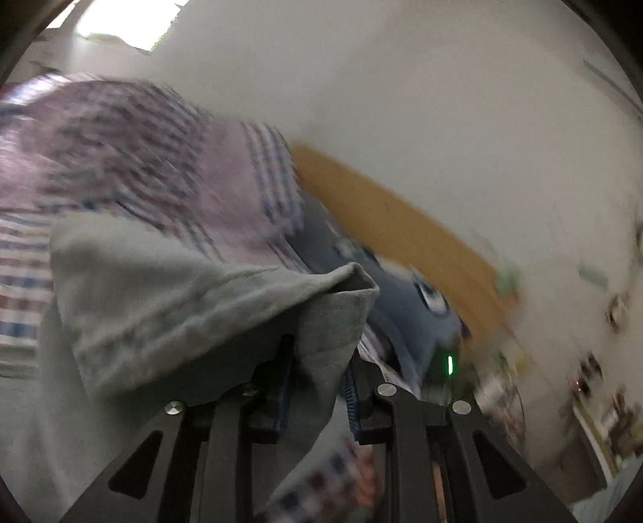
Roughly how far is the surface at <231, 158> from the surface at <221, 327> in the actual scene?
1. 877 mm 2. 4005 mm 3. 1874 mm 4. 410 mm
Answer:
1
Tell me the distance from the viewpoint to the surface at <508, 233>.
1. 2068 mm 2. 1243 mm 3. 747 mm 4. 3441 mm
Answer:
3
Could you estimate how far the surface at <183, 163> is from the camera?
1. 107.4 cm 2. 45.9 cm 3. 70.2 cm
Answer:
3
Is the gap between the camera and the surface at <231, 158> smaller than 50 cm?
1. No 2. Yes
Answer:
1
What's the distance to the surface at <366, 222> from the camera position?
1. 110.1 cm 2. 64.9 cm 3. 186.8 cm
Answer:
1
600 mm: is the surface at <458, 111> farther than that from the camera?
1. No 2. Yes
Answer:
2
